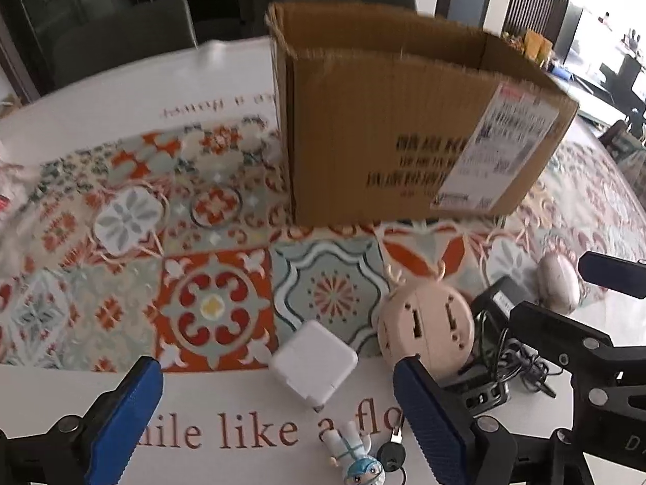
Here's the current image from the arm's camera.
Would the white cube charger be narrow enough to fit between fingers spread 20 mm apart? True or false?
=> false
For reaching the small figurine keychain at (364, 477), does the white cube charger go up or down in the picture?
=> down
